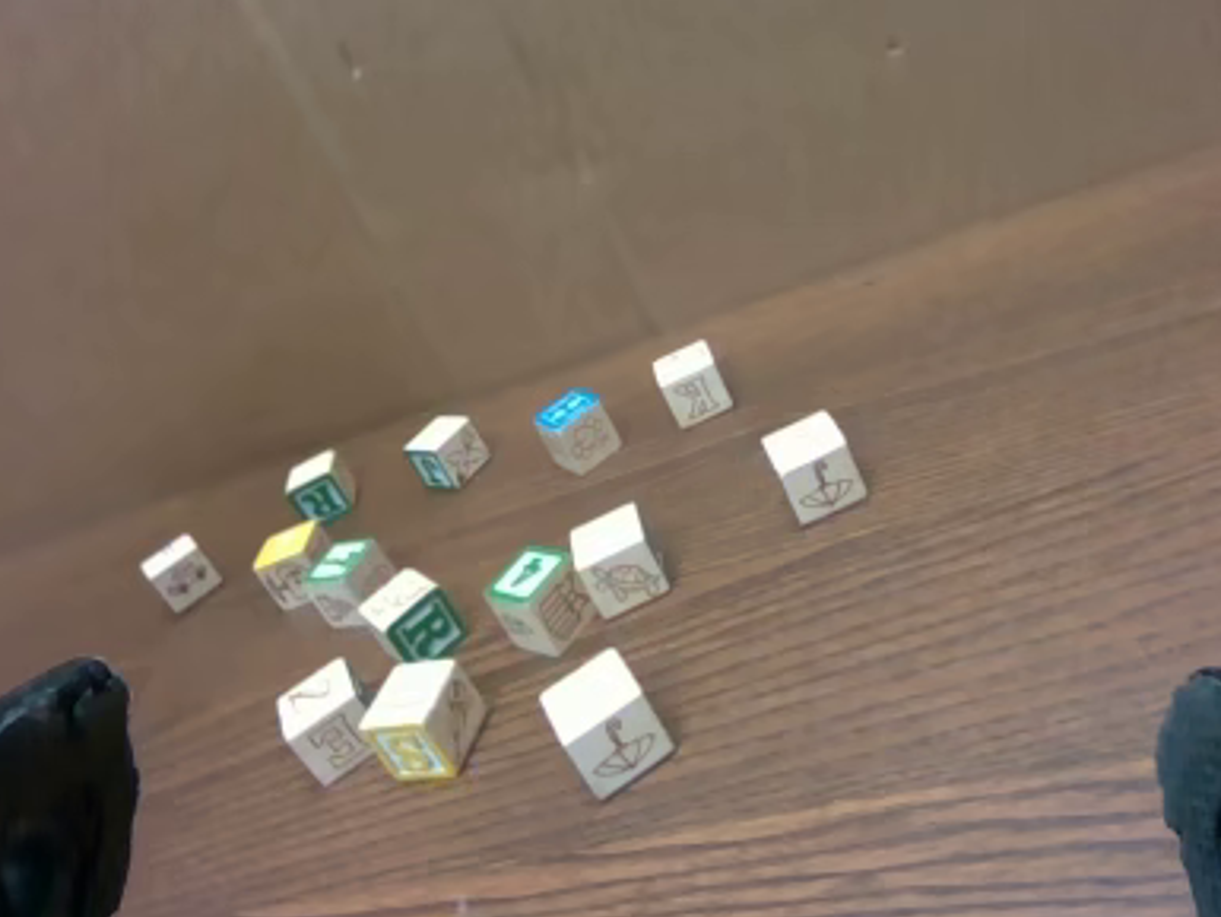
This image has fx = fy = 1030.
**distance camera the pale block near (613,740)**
approximately 33.2cm

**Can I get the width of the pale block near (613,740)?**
approximately 3.0cm

